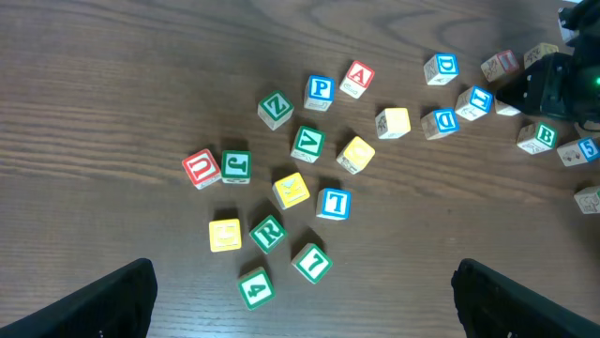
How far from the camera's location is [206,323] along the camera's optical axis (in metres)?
0.314

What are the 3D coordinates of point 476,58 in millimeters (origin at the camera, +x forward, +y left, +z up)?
(455, -263, 167)

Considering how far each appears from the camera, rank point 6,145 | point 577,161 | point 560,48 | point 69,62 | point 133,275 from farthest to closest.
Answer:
point 560,48, point 577,161, point 69,62, point 6,145, point 133,275

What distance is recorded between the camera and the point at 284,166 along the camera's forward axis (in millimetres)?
365

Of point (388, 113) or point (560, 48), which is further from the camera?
point (560, 48)

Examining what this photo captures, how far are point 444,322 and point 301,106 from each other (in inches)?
12.37

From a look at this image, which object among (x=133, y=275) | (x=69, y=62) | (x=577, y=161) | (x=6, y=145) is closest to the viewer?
(x=133, y=275)

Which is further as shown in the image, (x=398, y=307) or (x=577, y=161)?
(x=577, y=161)

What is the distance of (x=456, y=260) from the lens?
380 mm

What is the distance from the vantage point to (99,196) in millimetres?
321

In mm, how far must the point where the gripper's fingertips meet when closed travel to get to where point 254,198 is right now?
261

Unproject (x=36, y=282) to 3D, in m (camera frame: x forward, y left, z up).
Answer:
(0.294, 0.260, -0.110)

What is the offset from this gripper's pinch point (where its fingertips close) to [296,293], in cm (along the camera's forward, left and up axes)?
(24.2, 0.5, -10.4)

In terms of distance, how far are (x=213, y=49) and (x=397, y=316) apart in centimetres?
39.2

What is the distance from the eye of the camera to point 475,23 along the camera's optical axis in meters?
0.470

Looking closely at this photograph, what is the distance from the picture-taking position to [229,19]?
0.394 metres

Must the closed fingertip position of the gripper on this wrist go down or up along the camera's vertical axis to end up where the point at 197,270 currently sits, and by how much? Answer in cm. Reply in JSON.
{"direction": "down", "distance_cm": 7.4}

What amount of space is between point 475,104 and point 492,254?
197mm

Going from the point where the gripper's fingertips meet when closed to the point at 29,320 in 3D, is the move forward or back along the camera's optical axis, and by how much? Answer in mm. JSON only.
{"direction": "back", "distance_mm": 36}

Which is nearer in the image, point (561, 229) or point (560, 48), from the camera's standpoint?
point (561, 229)

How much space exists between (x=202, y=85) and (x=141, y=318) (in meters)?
0.324

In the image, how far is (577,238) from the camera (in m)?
0.421

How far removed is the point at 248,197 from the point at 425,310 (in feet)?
0.812

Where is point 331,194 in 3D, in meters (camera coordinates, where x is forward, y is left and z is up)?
(0.337, -0.032, -0.028)

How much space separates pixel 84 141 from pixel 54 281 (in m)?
0.145

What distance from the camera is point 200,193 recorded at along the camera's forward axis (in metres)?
0.341

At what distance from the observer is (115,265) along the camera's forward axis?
12.21 inches
